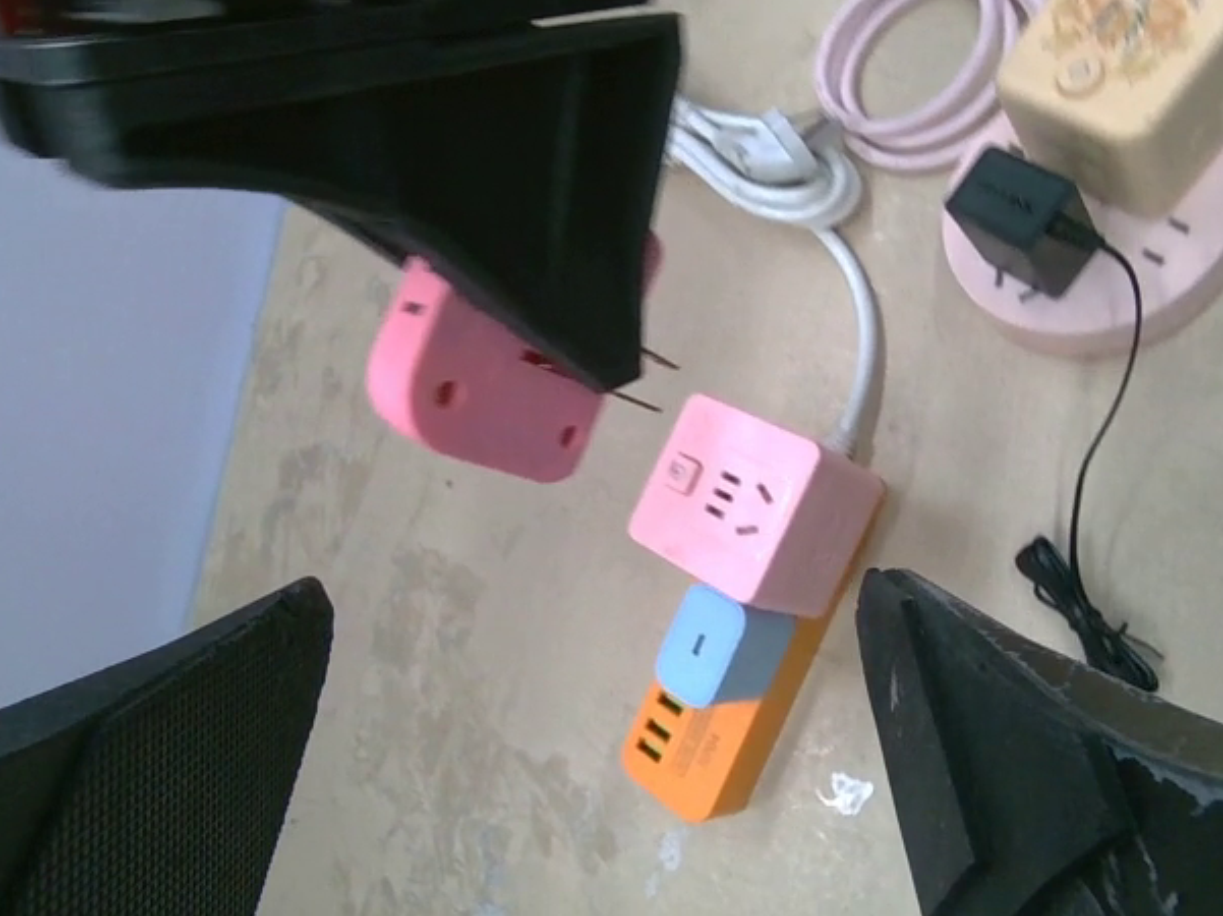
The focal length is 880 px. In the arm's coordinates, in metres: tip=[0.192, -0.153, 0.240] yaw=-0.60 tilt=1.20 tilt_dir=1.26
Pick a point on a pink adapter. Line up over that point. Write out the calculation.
Pink adapter: pixel (471, 393)
Spot straight below the gripper: (993, 638)
Gap right in the picture ≈ -0.036 m
Gap up in the picture ≈ 0.042 m
Picture right, in the arm's axes = (cos(yaw), sin(yaw)) = (cos(-0.60), sin(-0.60)) = (0.825, -0.565)
Picture up, in the arm's axes = (-sin(yaw), cos(yaw)) = (0.565, 0.825)
Move = gap right × picture right + gap up × picture up = -0.036 × (0.825, -0.565) + 0.042 × (0.565, 0.825) = (-0.006, 0.055) m
New position = tip + move = (0.192, -0.153) + (-0.006, 0.055) = (0.186, -0.098) m
Length of the move = √((-0.006)² + 0.055²) = 0.055 m
Lined up already (within 0.02 m)? 0.055 ≥ 0.02, so no
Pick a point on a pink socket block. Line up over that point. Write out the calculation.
Pink socket block: pixel (758, 505)
Spot straight below the gripper: (993, 638)
Gap right in the picture ≈ -0.048 m
Gap up in the picture ≈ 0.042 m
Picture right, in the arm's axes = (cos(yaw), sin(yaw)) = (cos(-0.60), sin(-0.60)) = (0.825, -0.565)
Picture up, in the arm's axes = (-sin(yaw), cos(yaw)) = (0.565, 0.825)
Move = gap right × picture right + gap up × picture up = -0.048 × (0.825, -0.565) + 0.042 × (0.565, 0.825) = (-0.016, 0.062) m
New position = tip + move = (0.192, -0.153) + (-0.016, 0.062) = (0.176, -0.091) m
Length of the move = √((-0.016)² + 0.062²) = 0.064 m
Lined up already (within 0.02 m)? 0.064 ≥ 0.02, so no
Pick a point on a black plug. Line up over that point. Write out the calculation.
Black plug: pixel (1016, 206)
Spot straight below the gripper: (993, 638)
Gap right in the picture ≈ 0.043 m
Gap up in the picture ≈ 0.131 m
Picture right, in the arm's axes = (cos(yaw), sin(yaw)) = (cos(-0.60), sin(-0.60)) = (0.825, -0.565)
Picture up, in the arm's axes = (-sin(yaw), cos(yaw)) = (0.565, 0.825)
Move = gap right × picture right + gap up × picture up = 0.043 × (0.825, -0.565) + 0.131 × (0.565, 0.825) = (0.109, 0.084) m
New position = tip + move = (0.192, -0.153) + (0.109, 0.084) = (0.301, -0.069) m
Length of the move = √(0.109² + 0.084²) = 0.138 m
Lined up already (within 0.02 m)? 0.138 ≥ 0.02, so no
